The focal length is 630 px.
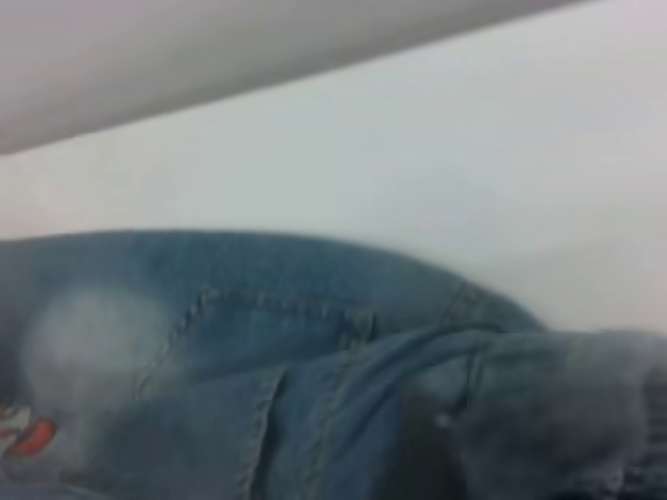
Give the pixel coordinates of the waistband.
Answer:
[562, 395]

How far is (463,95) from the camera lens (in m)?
0.29

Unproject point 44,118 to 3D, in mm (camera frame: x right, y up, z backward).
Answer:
(-234, 114, -528)

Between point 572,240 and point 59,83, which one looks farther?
point 59,83

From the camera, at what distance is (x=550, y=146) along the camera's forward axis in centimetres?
25.9

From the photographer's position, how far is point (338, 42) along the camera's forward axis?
15.86 inches

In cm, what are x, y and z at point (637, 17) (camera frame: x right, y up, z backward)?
(12.5, 9.7, -25.9)

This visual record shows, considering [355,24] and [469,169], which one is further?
[355,24]

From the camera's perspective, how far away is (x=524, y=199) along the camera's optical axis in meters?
0.26

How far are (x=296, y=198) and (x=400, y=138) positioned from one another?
6.2 cm

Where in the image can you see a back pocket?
(271,334)

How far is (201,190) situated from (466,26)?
18.5cm

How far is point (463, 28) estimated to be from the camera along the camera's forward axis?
382 millimetres

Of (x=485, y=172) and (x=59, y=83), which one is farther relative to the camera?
(x=59, y=83)

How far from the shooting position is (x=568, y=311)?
0.760 ft

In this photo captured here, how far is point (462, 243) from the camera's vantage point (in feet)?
0.87

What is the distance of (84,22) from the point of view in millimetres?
413

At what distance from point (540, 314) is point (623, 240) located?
39mm
